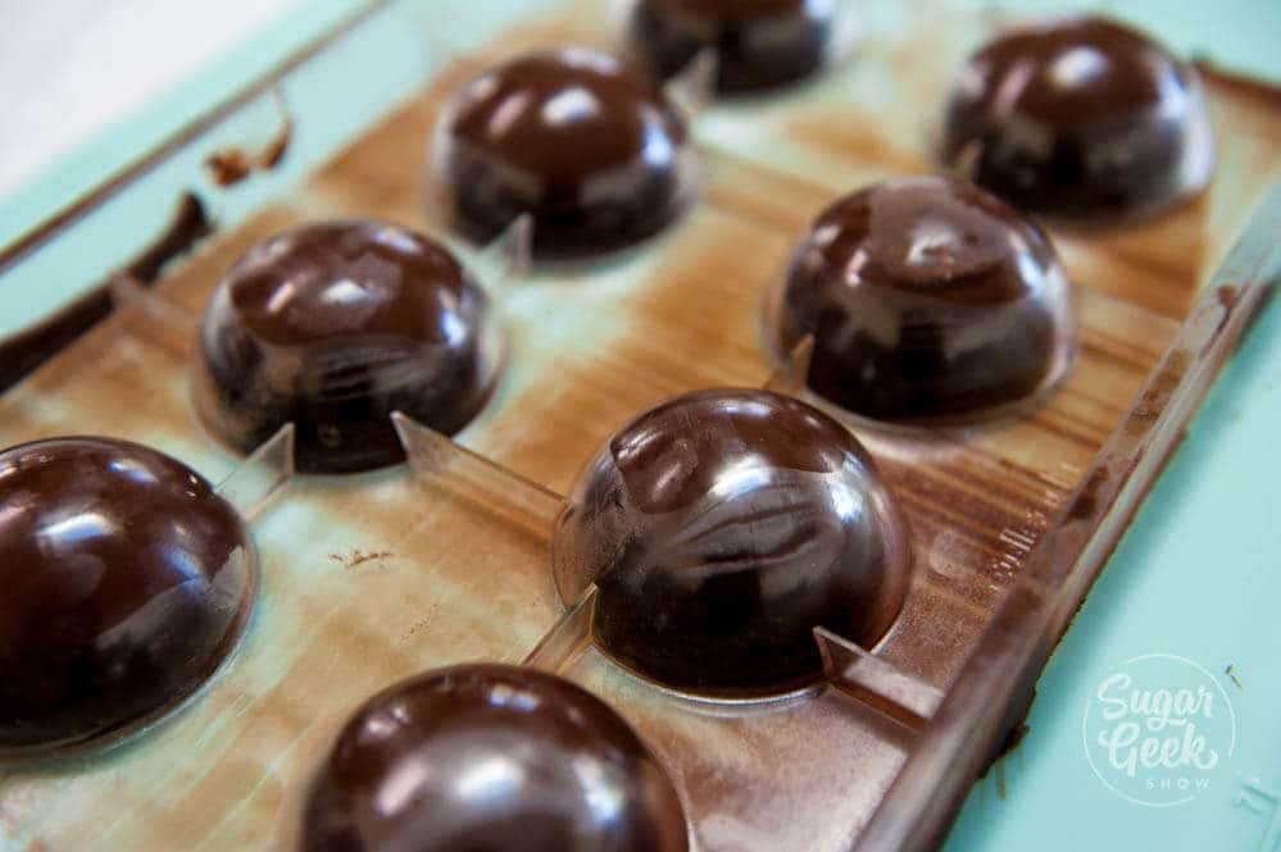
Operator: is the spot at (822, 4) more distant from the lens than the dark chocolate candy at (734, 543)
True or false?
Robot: True
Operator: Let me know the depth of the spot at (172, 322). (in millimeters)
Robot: 229 millimeters
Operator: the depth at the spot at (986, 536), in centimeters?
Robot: 20.3 centimeters
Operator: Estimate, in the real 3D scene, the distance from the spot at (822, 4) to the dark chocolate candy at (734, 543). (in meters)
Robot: 0.108 meters
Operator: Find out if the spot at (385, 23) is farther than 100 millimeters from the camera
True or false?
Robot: True
